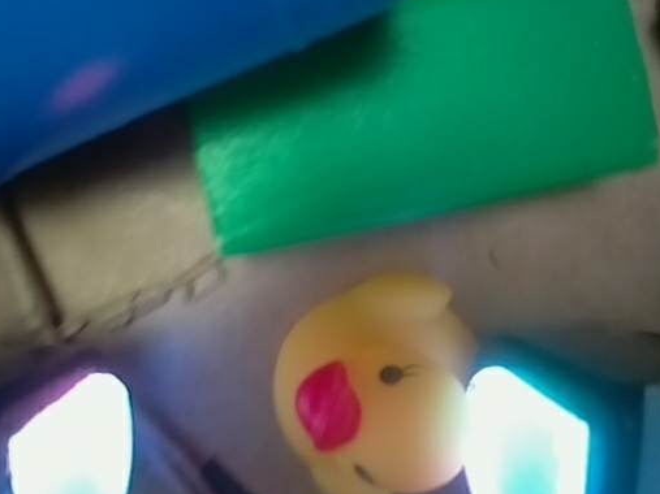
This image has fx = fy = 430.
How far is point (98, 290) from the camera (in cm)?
7.3
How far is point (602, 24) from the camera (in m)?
0.052
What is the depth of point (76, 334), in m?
0.073
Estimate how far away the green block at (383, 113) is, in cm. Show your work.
Actual span ≈ 6.1 cm
Edge pixels: (194, 154), (644, 58)
Span in the image = √((644 − 194)² + (154 − 58)²) = 460 px
Distance = focal length × actual span / span in the image = 430 × 6.1 / 460 = 5.7 cm
